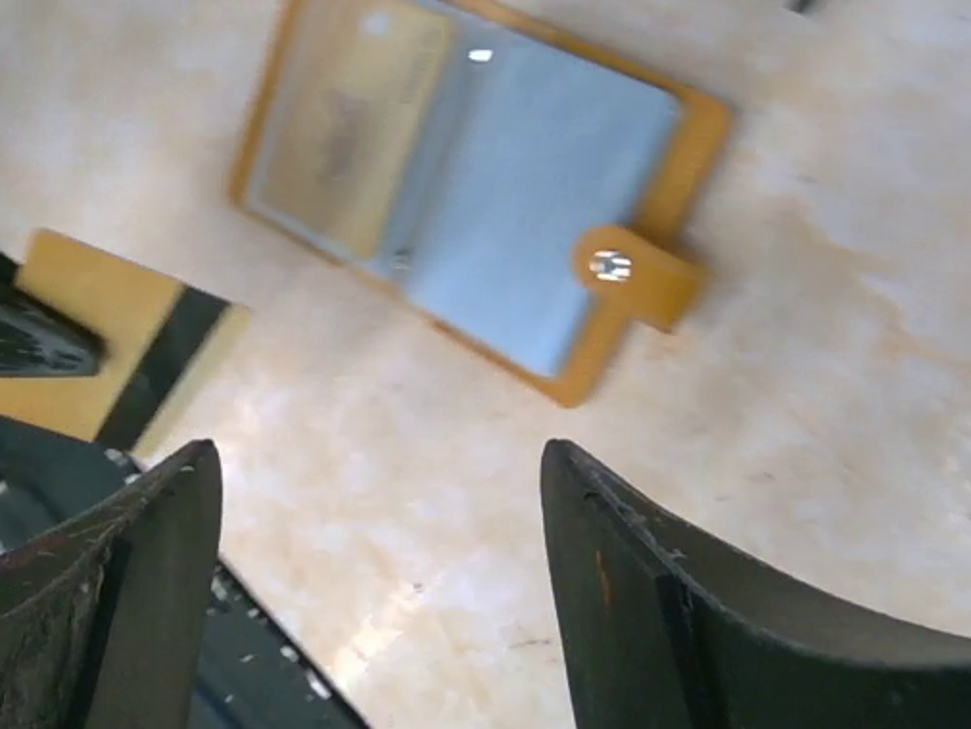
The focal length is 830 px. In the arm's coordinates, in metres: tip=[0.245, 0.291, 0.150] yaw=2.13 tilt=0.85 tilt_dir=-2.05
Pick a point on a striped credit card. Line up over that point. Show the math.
Striped credit card: at (167, 329)
Where the gripper would land: (595, 348)
Gap right in the picture: about -0.079 m
Gap up in the picture: about 0.013 m
Picture right, in the arm's axes = (cos(yaw), sin(yaw)) = (cos(2.13), sin(2.13)) = (-0.531, 0.848)
Picture up, in the arm's axes = (-sin(yaw), cos(yaw)) = (-0.848, -0.531)
Move = gap right * picture right + gap up * picture up = -0.079 * (-0.531, 0.848) + 0.013 * (-0.848, -0.531) = (0.031, -0.074) m
Target = tip + move = (0.245, 0.291) + (0.031, -0.074) = (0.276, 0.217) m
Distance to move = sqrt(0.031^2 + (-0.074)^2) = 0.080 m
Lined up already (within 0.02 m)? 0.080 >= 0.02, so no
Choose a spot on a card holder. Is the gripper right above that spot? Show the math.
Card holder: at (473, 156)
Where the gripper would land: (595, 348)
Gap right in the picture: about -0.041 m
Gap up in the picture: about 0.060 m
Picture right, in the arm's axes = (cos(yaw), sin(yaw)) = (cos(2.13), sin(2.13)) = (-0.531, 0.848)
Picture up, in the arm's axes = (-sin(yaw), cos(yaw)) = (-0.848, -0.531)
Move = gap right * picture right + gap up * picture up = -0.041 * (-0.531, 0.848) + 0.060 * (-0.848, -0.531) = (-0.029, -0.067) m
Target = tip + move = (0.245, 0.291) + (-0.029, -0.067) = (0.216, 0.224) m
Distance to move = sqrt((-0.029)^2 + (-0.067)^2) = 0.073 m
Lined up (within 0.02 m)? 0.073 >= 0.02, so no
